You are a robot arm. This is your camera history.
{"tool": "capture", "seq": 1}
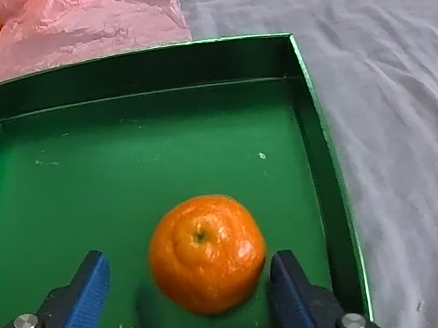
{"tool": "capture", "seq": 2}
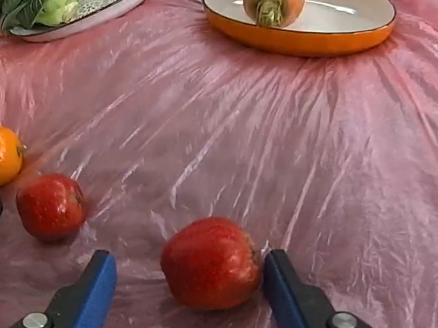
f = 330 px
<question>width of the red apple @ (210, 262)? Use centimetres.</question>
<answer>3.2</answer>
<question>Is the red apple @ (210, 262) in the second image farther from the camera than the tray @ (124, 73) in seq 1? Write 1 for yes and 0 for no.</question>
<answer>0</answer>
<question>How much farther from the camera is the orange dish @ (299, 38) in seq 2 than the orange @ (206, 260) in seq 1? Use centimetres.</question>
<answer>9.2</answer>
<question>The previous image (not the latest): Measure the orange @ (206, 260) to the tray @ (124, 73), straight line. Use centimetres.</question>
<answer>12.8</answer>
